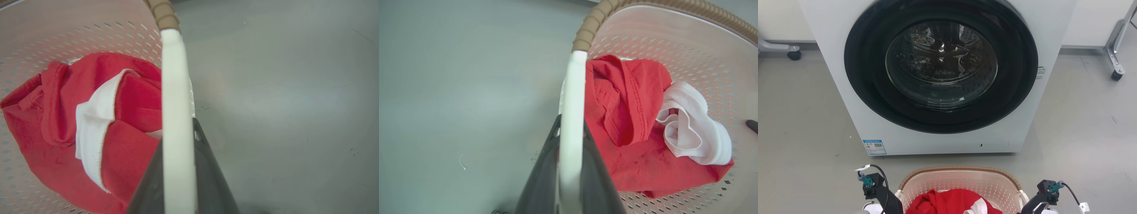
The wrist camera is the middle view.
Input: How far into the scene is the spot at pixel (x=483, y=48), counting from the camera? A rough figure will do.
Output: Roughly 36 centimeters.
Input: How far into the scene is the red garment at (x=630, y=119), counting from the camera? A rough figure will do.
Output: Roughly 17 centimeters.
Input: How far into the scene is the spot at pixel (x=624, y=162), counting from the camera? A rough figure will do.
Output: Roughly 17 centimeters.
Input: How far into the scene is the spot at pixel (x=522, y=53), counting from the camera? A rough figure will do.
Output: Roughly 39 centimeters.
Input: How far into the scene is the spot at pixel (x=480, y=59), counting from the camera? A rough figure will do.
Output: Roughly 36 centimeters.
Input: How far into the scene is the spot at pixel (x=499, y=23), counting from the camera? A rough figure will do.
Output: Roughly 37 centimeters.
